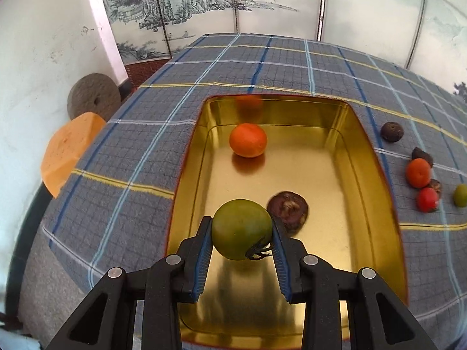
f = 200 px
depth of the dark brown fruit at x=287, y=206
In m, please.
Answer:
0.157 m
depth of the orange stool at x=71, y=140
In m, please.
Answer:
0.527 m
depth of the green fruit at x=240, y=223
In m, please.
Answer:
0.105 m
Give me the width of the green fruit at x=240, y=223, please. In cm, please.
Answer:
3.7 cm
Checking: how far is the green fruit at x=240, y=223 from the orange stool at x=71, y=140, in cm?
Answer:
76.9 cm
